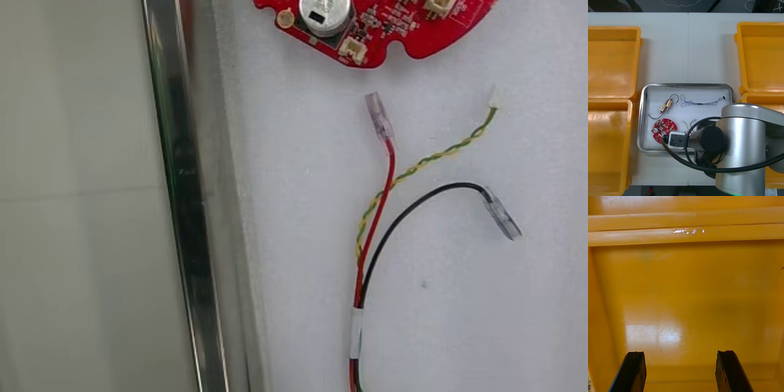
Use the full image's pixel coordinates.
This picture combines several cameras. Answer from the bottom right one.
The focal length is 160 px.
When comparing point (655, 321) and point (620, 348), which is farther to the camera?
point (620, 348)

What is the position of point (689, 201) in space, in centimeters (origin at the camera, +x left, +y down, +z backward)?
(-0.5, -12.1, -20.0)

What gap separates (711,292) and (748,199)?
0.137m

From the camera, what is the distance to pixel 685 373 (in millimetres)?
315

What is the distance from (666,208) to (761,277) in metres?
0.168

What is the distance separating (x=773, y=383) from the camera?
12.48 inches

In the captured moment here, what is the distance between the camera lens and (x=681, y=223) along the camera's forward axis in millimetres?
153

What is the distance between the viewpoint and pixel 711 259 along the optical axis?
23.0 cm

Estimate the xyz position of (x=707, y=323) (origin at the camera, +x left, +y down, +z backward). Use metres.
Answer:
(-0.036, 0.049, -0.273)

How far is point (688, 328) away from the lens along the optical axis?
276 millimetres

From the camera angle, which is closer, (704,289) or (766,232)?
(766,232)

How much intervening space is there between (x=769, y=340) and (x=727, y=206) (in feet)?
0.761

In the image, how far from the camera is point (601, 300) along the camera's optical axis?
251mm

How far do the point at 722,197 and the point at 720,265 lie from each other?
0.296 ft

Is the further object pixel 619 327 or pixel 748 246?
pixel 619 327

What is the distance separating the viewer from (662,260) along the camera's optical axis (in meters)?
0.230

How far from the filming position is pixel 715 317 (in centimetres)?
26.8

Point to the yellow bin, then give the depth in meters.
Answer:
[686,288], 0.248 meters
